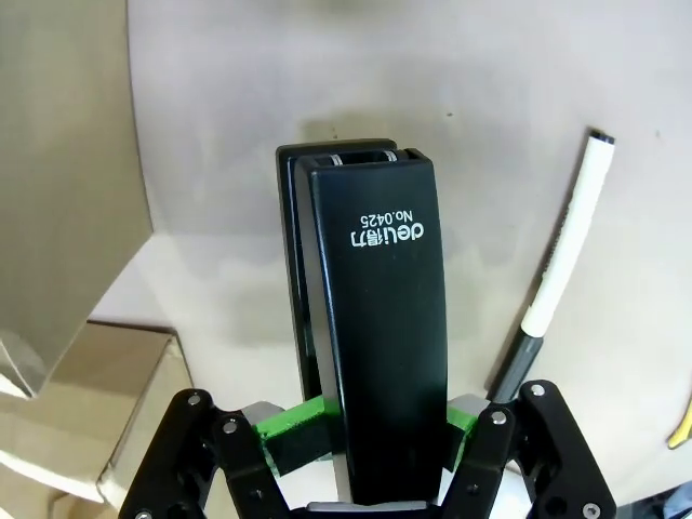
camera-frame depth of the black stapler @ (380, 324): 9 cm.
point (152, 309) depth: 16 cm.
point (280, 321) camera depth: 17 cm.
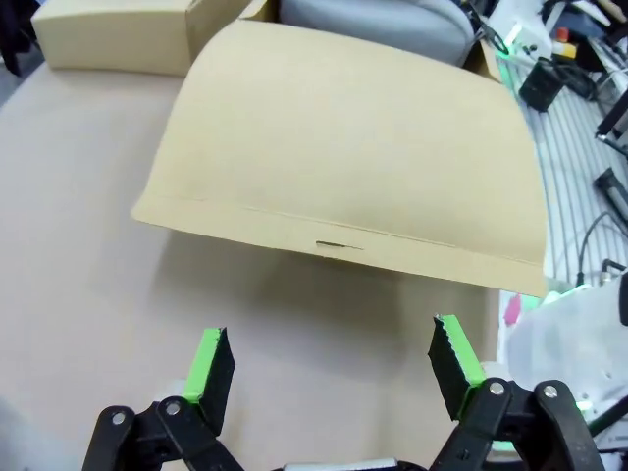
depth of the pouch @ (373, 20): 29 cm.
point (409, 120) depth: 22 cm.
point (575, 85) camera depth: 71 cm.
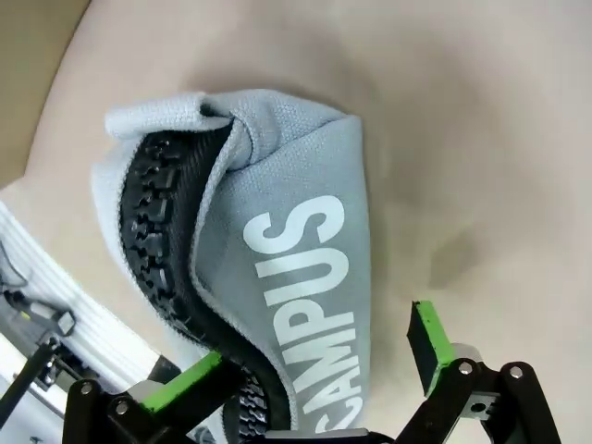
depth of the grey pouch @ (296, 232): 12 cm.
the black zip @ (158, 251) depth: 8 cm.
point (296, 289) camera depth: 13 cm.
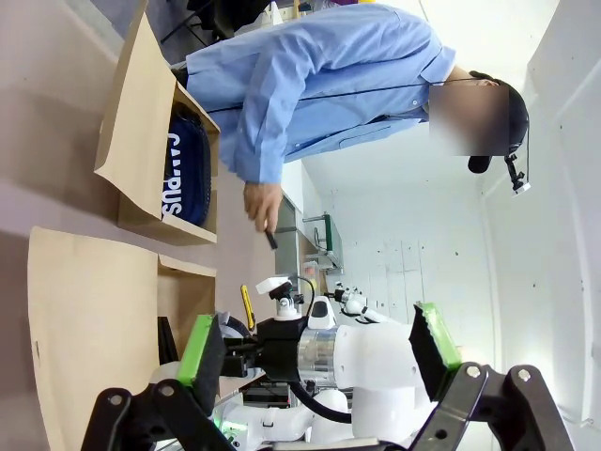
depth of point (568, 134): 182 cm.
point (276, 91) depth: 63 cm.
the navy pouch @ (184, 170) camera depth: 56 cm.
